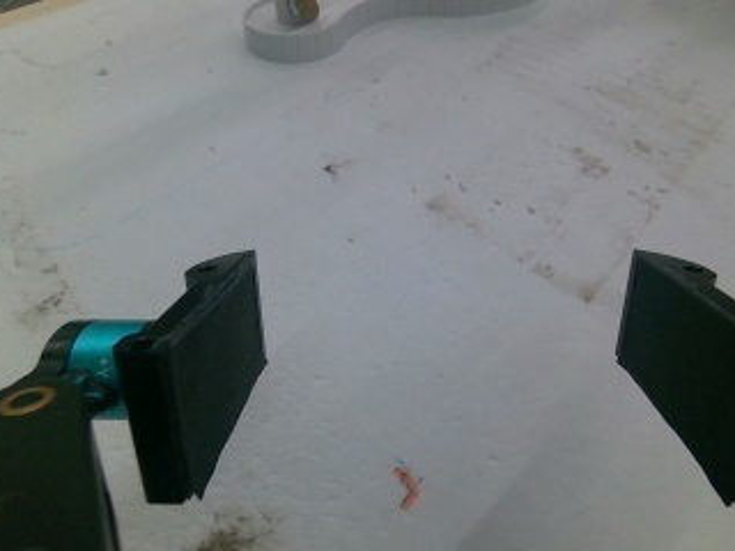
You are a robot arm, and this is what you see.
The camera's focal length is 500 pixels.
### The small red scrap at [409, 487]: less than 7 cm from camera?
no

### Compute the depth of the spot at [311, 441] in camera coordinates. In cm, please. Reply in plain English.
The spot at [311, 441] appears at a camera distance of 14.7 cm.

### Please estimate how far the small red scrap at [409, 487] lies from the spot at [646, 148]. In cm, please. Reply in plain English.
In the real scene, the small red scrap at [409, 487] and the spot at [646, 148] are separated by 19.2 cm, point to point.

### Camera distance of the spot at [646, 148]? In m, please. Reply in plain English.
Seen from the camera, the spot at [646, 148] lies at a depth of 0.228 m.

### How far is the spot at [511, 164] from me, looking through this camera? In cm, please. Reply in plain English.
The distance between the lens and the spot at [511, 164] is 22.2 cm.

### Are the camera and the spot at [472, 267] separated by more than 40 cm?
no

